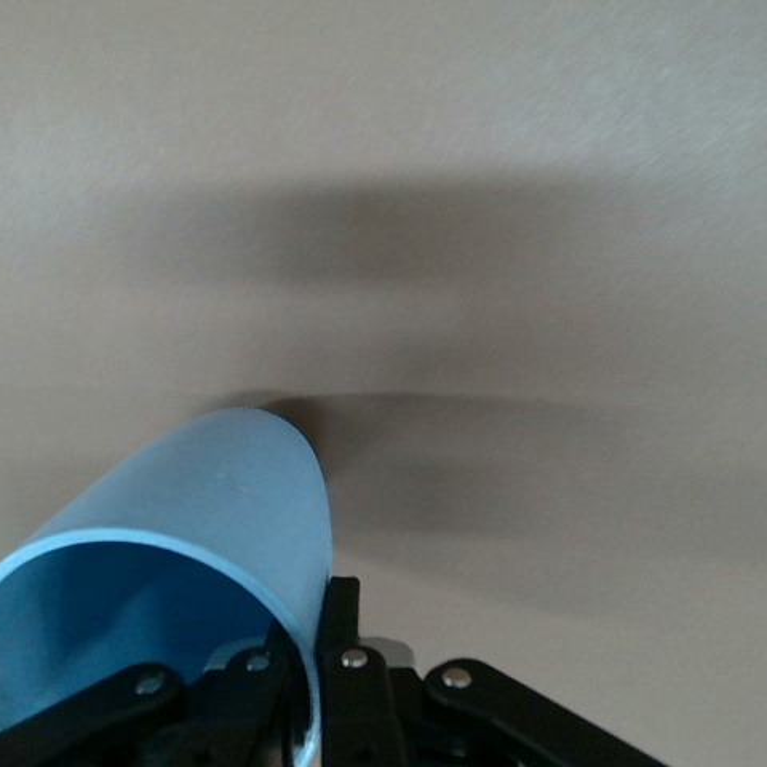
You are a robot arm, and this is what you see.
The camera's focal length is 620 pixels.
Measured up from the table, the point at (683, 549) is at 0.0 inches.
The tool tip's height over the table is 2.8 inches.
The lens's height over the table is 8.0 inches.
